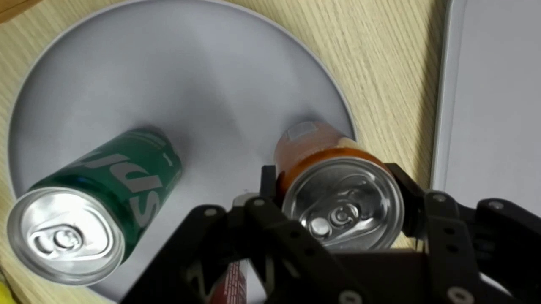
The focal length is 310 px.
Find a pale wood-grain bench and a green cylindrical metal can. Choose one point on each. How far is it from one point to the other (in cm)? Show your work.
Pale wood-grain bench: at (391, 80), depth ≈ 24.6 cm
Green cylindrical metal can: at (106, 200), depth ≈ 14.9 cm
Offset in the image plane ≈ 19.2 cm
Depth offset = 24.6 − 14.9 = 9.7 cm
Total distance = √(offset in the image plane² + depth offset²) = √(19.2² + 9.7²) = 21.5 cm
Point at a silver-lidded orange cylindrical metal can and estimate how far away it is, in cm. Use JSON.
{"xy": [338, 196], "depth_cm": 14.3}
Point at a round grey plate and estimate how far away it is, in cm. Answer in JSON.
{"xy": [177, 71], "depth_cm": 23.1}
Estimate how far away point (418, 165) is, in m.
0.269
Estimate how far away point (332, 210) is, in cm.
14.3
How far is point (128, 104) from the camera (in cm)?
23.6
